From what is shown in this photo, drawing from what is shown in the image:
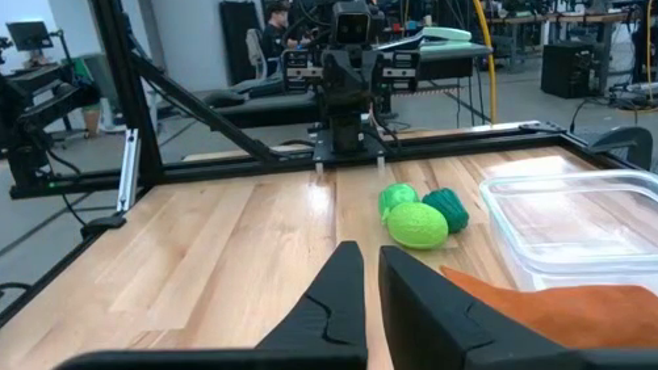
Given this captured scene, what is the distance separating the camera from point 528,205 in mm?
543

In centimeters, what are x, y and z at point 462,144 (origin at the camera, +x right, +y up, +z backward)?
(23.7, 7.1, -76.1)

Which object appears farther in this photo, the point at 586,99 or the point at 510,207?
the point at 586,99

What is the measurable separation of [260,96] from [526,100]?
3.708 metres

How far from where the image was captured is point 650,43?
3.872 meters

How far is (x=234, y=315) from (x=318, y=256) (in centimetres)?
12.1

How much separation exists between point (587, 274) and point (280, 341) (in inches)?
12.33

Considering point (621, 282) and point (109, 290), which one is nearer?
point (621, 282)

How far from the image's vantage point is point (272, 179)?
2.443ft

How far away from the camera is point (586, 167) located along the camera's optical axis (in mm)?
637

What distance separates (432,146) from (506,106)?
3617 millimetres

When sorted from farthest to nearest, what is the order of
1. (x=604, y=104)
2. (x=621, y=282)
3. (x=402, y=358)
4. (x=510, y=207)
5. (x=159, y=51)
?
(x=159, y=51), (x=604, y=104), (x=510, y=207), (x=621, y=282), (x=402, y=358)

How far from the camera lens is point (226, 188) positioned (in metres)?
0.727

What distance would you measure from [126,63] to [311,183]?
365mm

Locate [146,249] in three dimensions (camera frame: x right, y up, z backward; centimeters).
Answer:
(-23.4, -8.3, -54.1)

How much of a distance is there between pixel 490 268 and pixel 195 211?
1.395 feet

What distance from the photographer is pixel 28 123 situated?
0.728 metres

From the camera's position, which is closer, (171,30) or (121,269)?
(121,269)

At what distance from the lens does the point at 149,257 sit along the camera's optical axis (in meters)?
0.520

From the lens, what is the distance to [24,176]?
787 mm

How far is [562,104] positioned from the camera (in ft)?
12.862

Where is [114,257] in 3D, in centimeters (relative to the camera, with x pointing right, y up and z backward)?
(-27.0, -9.2, -53.1)

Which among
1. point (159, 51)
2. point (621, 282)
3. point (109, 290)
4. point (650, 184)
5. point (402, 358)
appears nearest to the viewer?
point (402, 358)
